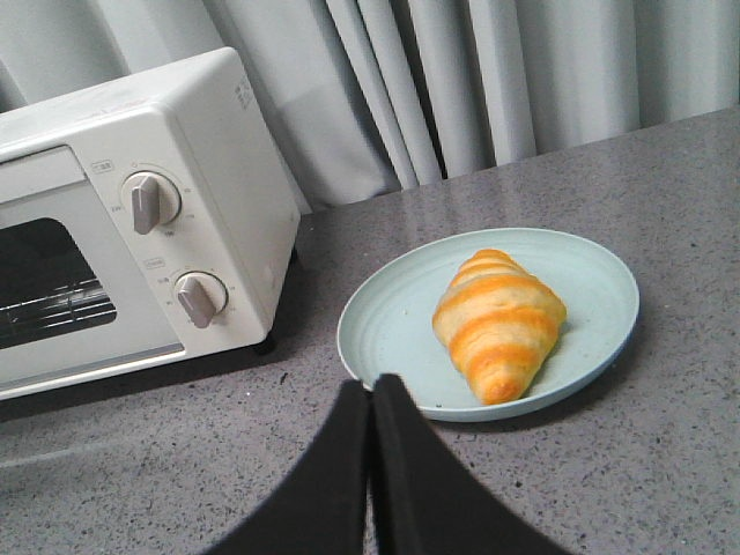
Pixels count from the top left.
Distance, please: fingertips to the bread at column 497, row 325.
22.9 cm
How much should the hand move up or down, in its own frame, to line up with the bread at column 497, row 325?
down 8.0 cm
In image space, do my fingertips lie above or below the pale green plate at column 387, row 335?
below
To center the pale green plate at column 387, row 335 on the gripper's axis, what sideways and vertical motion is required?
right 1.3 cm / down 12.6 cm
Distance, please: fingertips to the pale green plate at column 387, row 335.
30.4 cm
